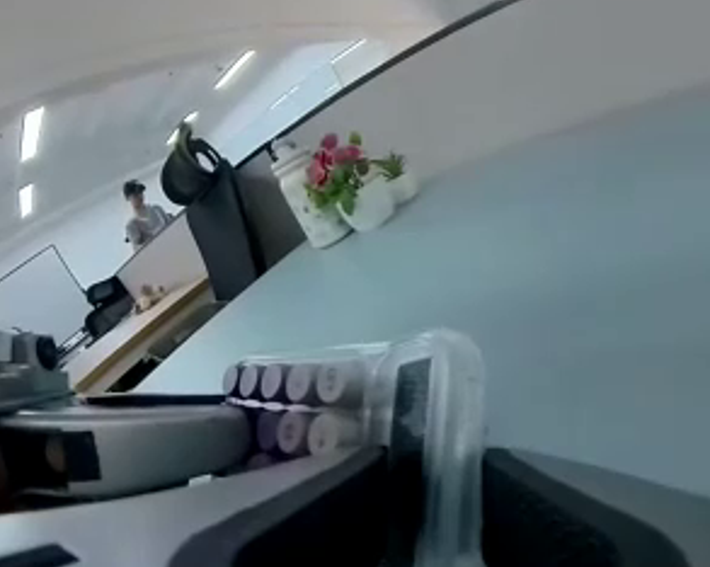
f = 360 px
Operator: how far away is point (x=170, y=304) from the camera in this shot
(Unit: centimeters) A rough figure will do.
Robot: 133 cm
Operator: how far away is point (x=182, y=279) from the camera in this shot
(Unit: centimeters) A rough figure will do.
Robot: 153 cm
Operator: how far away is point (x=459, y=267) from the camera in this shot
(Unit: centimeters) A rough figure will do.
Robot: 31 cm
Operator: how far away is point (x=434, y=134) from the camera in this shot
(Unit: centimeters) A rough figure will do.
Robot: 65 cm
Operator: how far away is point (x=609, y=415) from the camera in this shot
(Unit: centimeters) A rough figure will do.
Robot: 12 cm
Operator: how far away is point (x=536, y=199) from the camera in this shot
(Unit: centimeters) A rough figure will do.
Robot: 34 cm
